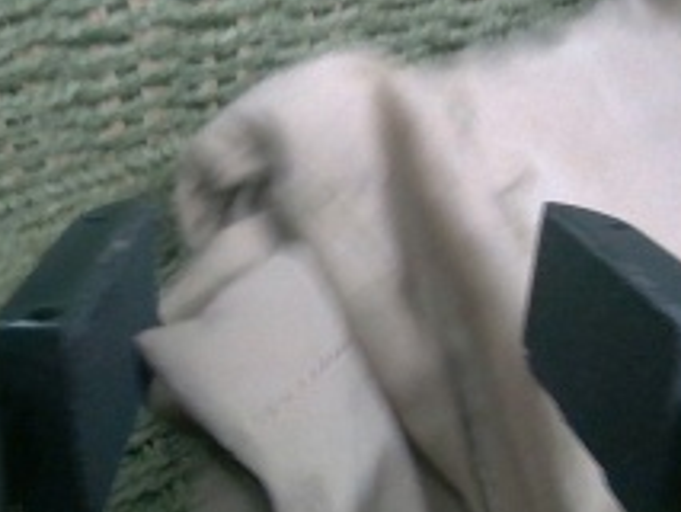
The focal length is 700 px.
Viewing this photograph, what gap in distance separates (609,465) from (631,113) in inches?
5.35

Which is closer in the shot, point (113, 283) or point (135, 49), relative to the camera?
point (113, 283)

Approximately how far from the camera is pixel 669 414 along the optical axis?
0.246 feet

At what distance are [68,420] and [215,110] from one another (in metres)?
0.126

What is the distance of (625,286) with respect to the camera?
81mm

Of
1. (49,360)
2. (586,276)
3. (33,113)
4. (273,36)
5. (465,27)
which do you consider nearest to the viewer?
(49,360)

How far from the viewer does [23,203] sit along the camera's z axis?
0.555 ft

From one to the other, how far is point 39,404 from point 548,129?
15.0 cm

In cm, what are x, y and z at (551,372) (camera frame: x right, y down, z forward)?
(2.8, 1.5, 9.5)

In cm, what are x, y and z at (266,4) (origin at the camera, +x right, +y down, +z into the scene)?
(-1.8, -6.0, 16.2)

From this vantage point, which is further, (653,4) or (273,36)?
(653,4)

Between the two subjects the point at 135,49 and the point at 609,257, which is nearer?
the point at 609,257

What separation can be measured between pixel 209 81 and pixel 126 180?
0.035 meters

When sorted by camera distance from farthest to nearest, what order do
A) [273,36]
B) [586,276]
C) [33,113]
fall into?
[273,36], [33,113], [586,276]

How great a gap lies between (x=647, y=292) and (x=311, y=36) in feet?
0.411

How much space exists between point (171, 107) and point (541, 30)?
11.4 cm

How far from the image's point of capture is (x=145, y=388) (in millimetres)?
92

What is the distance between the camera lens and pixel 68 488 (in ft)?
0.232

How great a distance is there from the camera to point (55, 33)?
5.42 inches

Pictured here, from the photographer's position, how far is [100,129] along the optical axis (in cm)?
16.7

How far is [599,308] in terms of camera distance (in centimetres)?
8.6

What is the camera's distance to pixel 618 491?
84mm

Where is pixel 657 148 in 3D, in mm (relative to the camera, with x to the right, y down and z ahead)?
(84, -29, 191)
